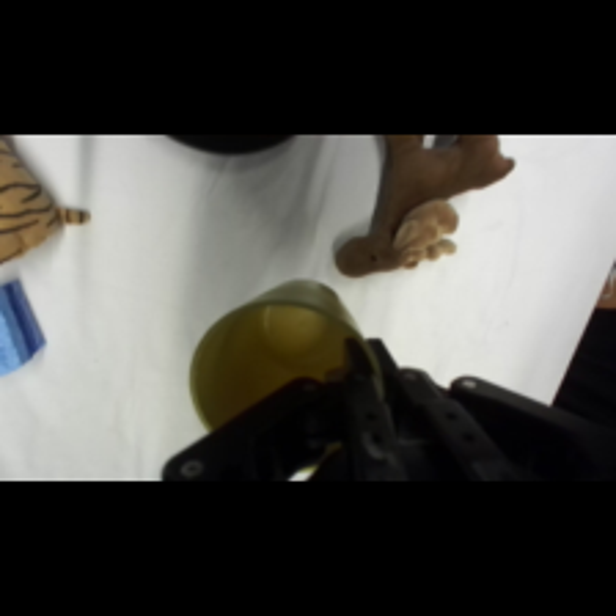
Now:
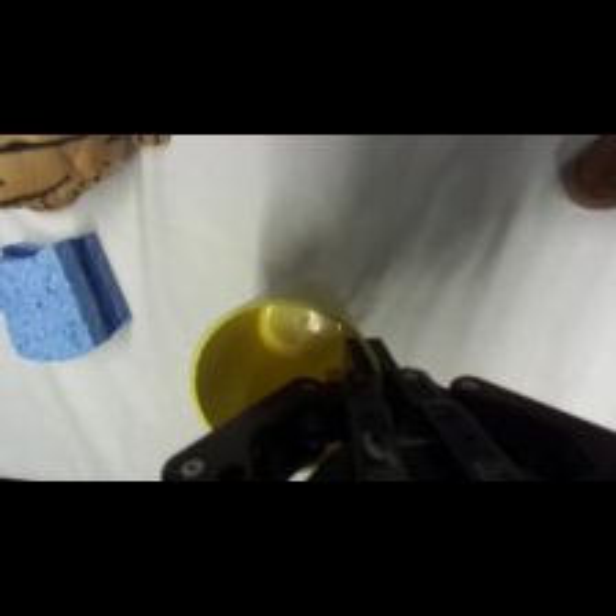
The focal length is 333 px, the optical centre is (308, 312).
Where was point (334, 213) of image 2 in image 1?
[208, 271]
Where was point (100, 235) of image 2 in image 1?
[23, 281]
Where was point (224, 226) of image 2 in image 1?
[130, 277]
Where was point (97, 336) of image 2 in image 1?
[23, 358]
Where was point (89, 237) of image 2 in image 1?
[14, 284]
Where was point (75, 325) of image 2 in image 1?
[5, 350]
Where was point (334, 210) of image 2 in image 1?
[208, 269]
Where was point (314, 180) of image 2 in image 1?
[195, 251]
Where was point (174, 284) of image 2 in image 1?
[87, 317]
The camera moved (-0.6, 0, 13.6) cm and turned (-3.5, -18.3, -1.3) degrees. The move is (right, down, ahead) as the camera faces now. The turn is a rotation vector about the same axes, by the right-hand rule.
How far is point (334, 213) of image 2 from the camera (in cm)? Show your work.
In image 1: (208, 271)
Lens distortion: small
Without the rotation = (208, 271) rotated by (3.5, 18.3, 1.3) degrees = (318, 251)
Parallax in y = 251 - 213 = 38 px
Pixels from centre = 251 - 312 = -61 px
Depth = (focal length * move down - pixels from centre * move ahead) / parallax = (333 * 0 - (-61) * 13.6) / 38 = (0 - (-829.6)) / 38 = 829.6 / 38 = 21.8 cm
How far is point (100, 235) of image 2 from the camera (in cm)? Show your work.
In image 1: (23, 281)
Lens distortion: small
Without the rotation = (23, 281) rotated by (3.5, 18.3, 1.3) degrees = (171, 263)
Parallax in x = 171 - 100 = 71 px
Pixels from centre = 171 - 308 = -137 px
Depth = (focal length * move right - pixels from centre * move ahead) / parallax = (333 * (-0.6) - (-137) * 13.6) / 71 = (-199.8 - (-1863.2)) / 71 = 1663.4 / 71 = 23.4 cm
